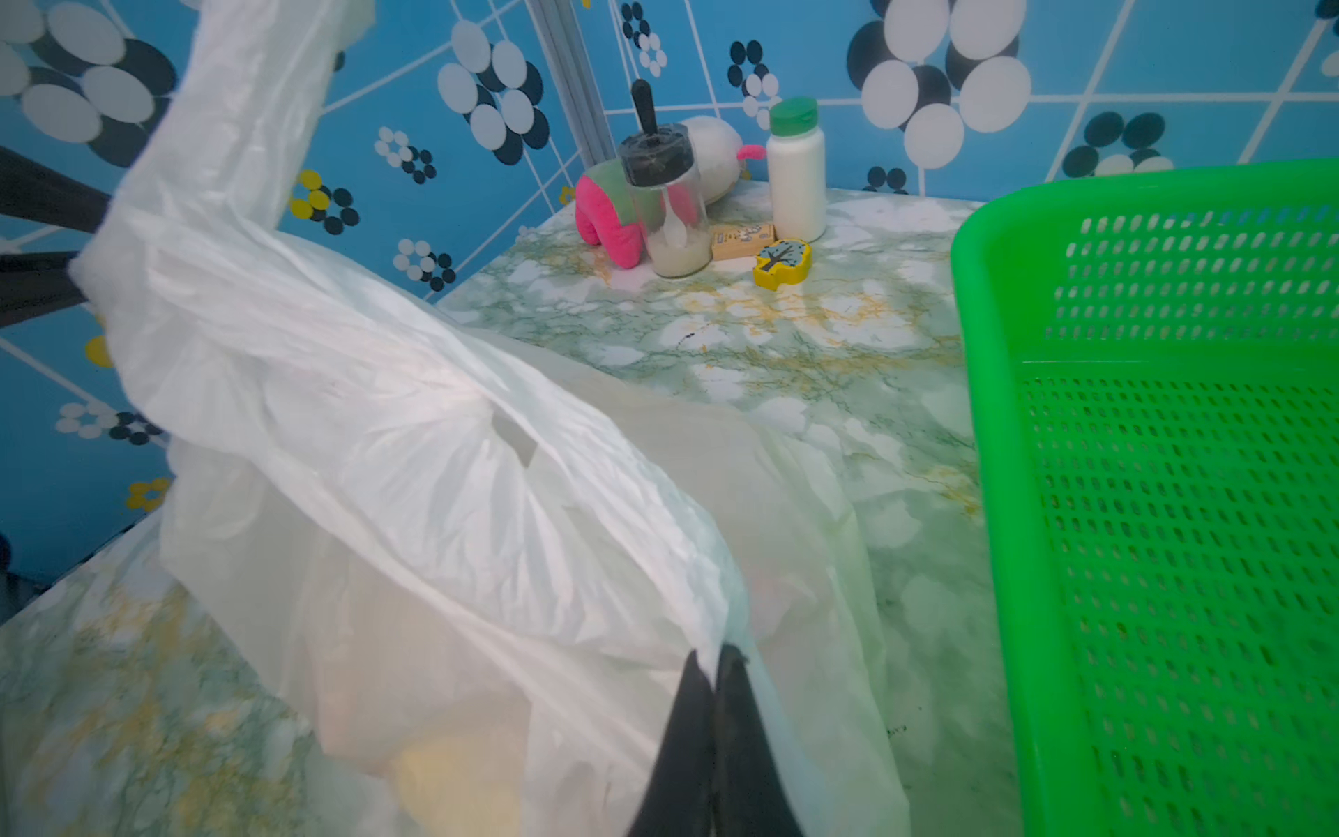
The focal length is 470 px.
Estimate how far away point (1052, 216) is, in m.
0.26
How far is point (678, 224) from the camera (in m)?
0.42
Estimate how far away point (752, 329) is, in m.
0.38
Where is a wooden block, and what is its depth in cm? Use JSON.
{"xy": [736, 242], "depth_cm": 45.0}
